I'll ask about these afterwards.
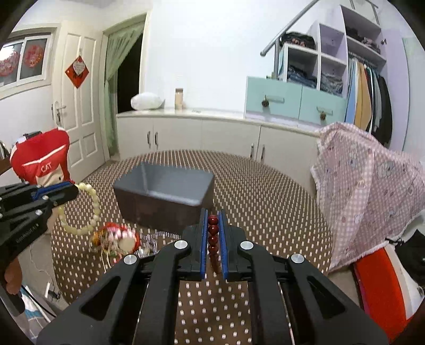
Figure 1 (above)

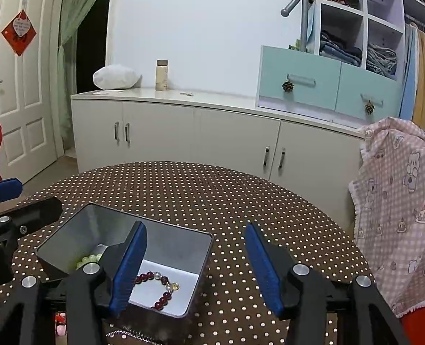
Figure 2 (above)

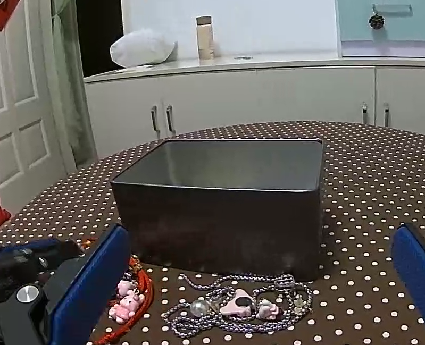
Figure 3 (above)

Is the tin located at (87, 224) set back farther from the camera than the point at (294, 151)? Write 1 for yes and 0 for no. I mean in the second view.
0
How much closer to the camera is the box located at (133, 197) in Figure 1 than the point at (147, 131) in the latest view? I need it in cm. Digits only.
105.9
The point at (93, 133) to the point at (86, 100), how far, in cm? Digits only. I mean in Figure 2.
19.3
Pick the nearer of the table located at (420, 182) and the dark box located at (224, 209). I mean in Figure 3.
dark box
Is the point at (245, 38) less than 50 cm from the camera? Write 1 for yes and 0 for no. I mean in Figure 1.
0
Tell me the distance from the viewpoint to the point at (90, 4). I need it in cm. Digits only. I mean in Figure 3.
210.7
